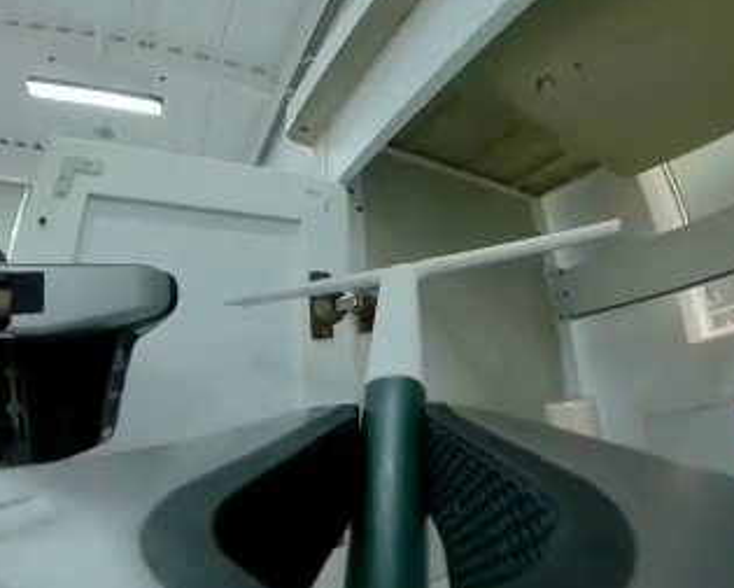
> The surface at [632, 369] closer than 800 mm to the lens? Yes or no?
Yes
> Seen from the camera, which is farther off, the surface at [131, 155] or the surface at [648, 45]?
The surface at [131, 155].
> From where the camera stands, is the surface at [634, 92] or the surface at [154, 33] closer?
The surface at [634, 92] is closer.
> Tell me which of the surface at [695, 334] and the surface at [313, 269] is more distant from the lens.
The surface at [695, 334] is further.
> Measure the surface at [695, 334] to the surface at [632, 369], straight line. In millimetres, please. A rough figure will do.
114 mm or so.
